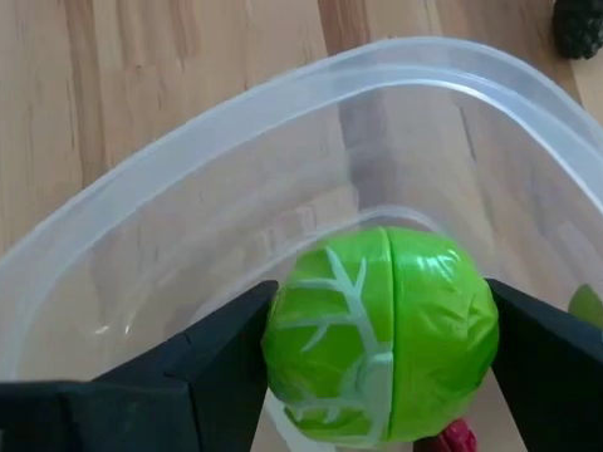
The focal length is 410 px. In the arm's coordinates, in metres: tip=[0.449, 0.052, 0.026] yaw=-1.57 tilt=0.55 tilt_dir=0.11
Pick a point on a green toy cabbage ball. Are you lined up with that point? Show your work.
Green toy cabbage ball: at (382, 333)
Where the gripper would land: (385, 297)
Gap right in the image ≈ -0.002 m
Gap up in the image ≈ -0.007 m
Image right, in the arm's axes = (cos(yaw), sin(yaw)) = (cos(-1.57), sin(-1.57)) = (0.001, -1.000)
Image up, in the arm's axes = (-sin(yaw), cos(yaw)) = (1.000, 0.001)
Move = gap right · image right + gap up · image up = -0.002 · (0.001, -1.000) + (-0.007) · (1.000, 0.001) = (-0.007, 0.002) m
New position = tip + move = (0.449, 0.052) + (-0.007, 0.002) = (0.442, 0.054) m
Length of the move = √((-0.007)² + 0.002²) = 0.007 m
Lined up (within 0.02 m)? 0.007 < 0.02, so yes
